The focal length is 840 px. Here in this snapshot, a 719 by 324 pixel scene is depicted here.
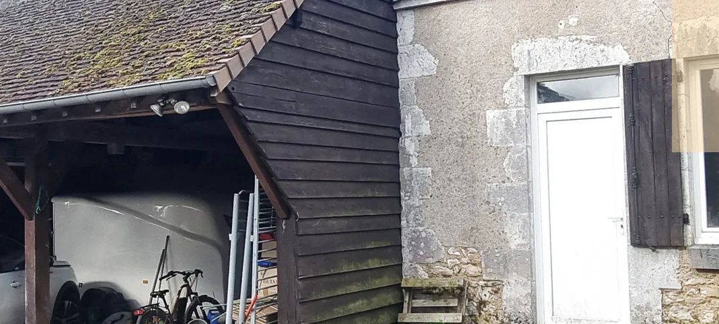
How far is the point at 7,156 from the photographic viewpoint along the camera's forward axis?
10.8m

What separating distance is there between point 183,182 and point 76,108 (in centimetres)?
399

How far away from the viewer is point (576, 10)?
7.17m

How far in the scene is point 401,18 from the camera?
8.16 metres

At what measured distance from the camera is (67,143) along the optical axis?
7800 mm

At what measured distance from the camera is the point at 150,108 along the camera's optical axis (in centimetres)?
613

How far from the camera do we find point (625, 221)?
6.95 metres

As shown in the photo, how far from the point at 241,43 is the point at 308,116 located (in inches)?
41.9

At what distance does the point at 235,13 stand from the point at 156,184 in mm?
4296

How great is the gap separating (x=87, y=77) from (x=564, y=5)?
13.2 feet

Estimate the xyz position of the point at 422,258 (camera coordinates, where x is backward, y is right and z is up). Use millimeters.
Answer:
(-7912, 582, -903)

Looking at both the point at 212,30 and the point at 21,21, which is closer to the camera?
the point at 212,30

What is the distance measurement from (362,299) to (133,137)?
2562mm

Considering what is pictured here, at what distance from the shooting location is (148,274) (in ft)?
32.3

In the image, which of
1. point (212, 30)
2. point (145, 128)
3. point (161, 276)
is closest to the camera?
point (212, 30)

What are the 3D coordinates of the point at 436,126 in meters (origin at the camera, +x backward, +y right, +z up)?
(-7.86, 0.71, 0.33)

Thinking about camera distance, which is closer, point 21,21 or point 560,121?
point 560,121

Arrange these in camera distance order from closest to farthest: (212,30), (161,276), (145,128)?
(212,30) → (145,128) → (161,276)

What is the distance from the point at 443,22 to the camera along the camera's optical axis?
787cm

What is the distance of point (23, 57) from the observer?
8.26m

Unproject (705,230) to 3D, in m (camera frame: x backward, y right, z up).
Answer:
(-6.76, 2.68, -0.53)

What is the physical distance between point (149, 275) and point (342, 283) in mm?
3578
